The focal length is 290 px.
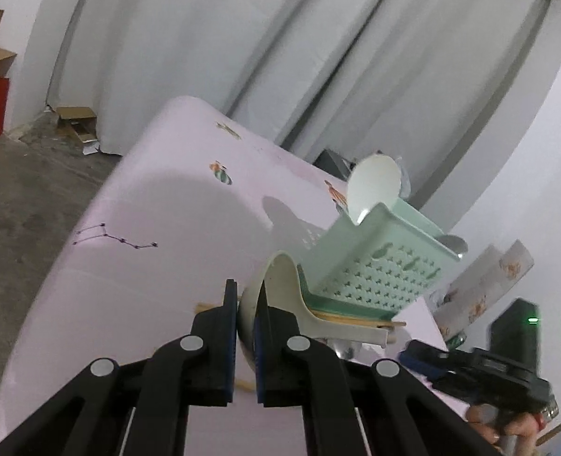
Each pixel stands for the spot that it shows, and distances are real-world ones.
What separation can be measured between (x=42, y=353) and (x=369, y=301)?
325 mm

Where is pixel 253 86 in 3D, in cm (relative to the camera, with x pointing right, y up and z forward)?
(-8.7, 51.5, 95.3)

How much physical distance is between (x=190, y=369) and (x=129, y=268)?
0.545ft

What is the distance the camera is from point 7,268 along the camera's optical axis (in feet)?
1.480

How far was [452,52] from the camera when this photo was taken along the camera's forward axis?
1089mm

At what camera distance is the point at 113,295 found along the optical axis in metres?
0.178

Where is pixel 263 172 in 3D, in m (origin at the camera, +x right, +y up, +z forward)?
(-0.030, 0.097, 0.500)

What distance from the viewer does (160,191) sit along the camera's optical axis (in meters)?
0.295

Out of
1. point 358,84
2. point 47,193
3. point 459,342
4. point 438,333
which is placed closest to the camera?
point 438,333

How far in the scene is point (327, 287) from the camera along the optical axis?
0.288m

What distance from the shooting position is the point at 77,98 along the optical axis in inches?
35.93

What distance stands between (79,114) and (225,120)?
0.794 meters

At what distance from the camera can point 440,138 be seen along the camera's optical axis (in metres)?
1.449

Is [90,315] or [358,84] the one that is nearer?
[90,315]

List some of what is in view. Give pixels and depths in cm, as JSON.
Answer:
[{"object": "mint green perforated utensil holder", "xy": [380, 257], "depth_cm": 27.1}, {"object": "pink tablecloth", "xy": [169, 220], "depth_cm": 27.2}, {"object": "white spoon", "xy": [375, 187], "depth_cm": 28.6}, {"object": "cream plastic ladle", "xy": [291, 290], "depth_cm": 14.7}]

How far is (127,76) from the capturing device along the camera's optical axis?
847 mm

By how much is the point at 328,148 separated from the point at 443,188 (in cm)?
73.7

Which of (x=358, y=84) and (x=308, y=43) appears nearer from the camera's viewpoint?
(x=308, y=43)
